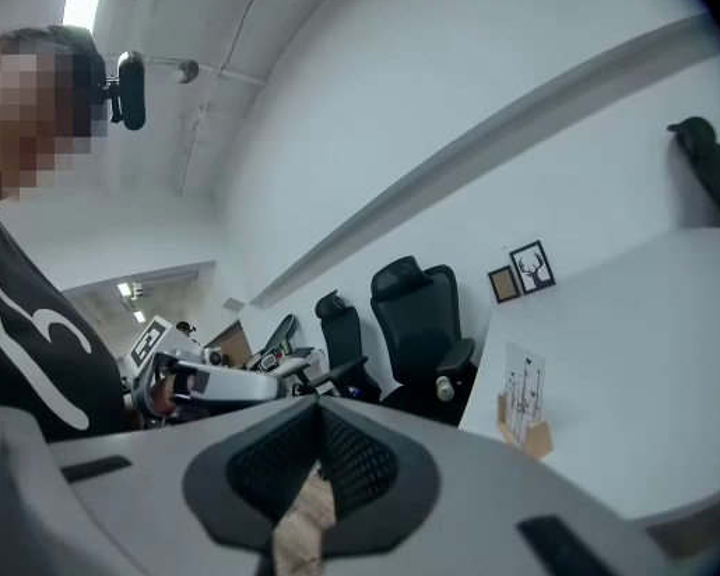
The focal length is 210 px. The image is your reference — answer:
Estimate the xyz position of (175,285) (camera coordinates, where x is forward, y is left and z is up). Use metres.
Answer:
(3.447, 3.844, 0.083)

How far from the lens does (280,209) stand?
146.4cm

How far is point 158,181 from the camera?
162.3cm

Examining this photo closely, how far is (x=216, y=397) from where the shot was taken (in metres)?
0.121

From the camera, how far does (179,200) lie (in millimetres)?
1847

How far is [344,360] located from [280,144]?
5.296ft

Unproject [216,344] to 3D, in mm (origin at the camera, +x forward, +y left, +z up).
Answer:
(3533, 2847, -1132)

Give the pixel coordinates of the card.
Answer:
[523,385]

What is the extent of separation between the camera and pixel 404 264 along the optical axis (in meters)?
1.020

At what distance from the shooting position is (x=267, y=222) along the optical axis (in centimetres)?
159.2

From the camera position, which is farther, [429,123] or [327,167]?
[327,167]

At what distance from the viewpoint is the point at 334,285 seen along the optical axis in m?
1.510

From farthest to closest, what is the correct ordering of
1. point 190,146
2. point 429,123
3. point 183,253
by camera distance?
1. point 183,253
2. point 190,146
3. point 429,123

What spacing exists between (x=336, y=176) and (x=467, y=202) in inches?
27.81

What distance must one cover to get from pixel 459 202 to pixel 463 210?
0.146ft

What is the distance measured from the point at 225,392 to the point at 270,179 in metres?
1.728

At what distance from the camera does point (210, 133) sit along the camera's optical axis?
1.427 meters

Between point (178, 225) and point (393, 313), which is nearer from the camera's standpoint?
point (393, 313)
